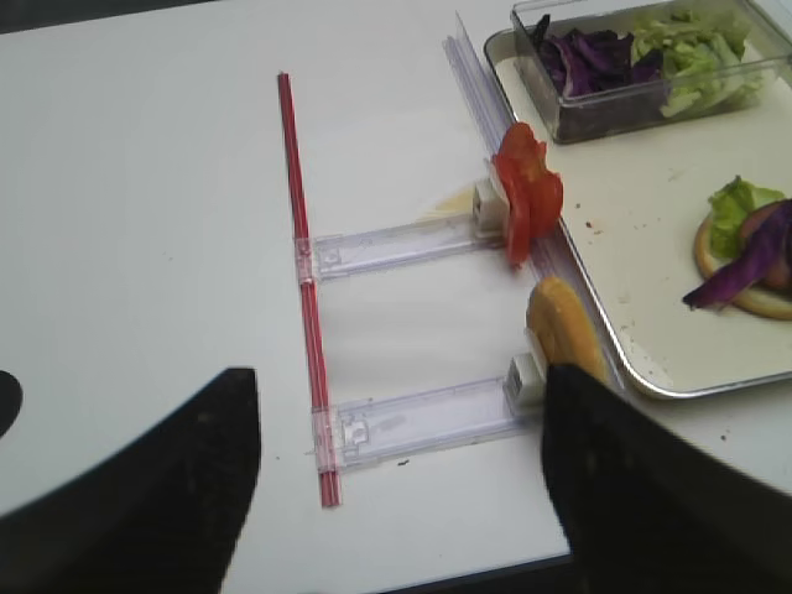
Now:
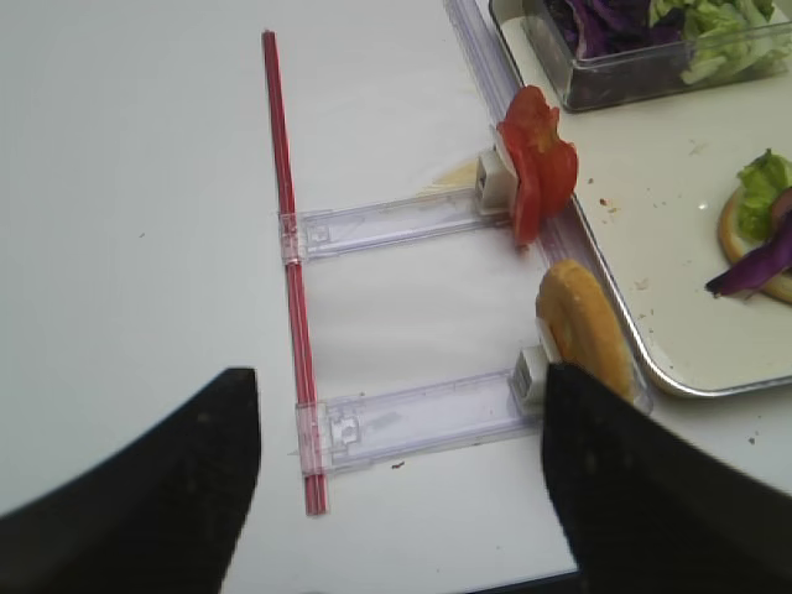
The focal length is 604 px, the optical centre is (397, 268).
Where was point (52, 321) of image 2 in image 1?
[90, 336]
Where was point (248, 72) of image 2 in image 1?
[265, 110]
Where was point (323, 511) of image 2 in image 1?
[336, 504]
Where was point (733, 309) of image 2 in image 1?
[707, 320]
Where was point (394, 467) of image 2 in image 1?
[400, 464]
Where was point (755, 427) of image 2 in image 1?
[726, 425]
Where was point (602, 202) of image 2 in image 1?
[588, 225]
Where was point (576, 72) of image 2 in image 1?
[562, 109]
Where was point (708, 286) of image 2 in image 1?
[684, 299]
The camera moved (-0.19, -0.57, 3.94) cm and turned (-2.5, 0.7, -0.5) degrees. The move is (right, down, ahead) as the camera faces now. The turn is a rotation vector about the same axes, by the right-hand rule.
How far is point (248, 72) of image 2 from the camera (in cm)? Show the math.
In image 1: (265, 110)
Lens distortion: small
Without the rotation = (265, 110) rotated by (2.5, -0.7, 0.5) degrees = (257, 80)
Parallax in x = 257 − 248 = 9 px, too small to triangulate
Depth by eye ≈ 50.0 cm
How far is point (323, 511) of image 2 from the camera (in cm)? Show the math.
In image 1: (336, 504)
Lens distortion: small
Without the rotation = (336, 504) rotated by (2.5, -0.7, 0.5) degrees = (328, 474)
Parallax in y = 474 − 511 = -37 px
Pixels from centre = 474 − 268 = 206 px
Depth = (focal length × move down − pixels from centre × move ahead) / parallax = (604 × (-0.57) − 206 × 3.94) / (-37) = (-344.28 − 811.64) / (-37) = -1155.92 / (-37) = 31.2 cm
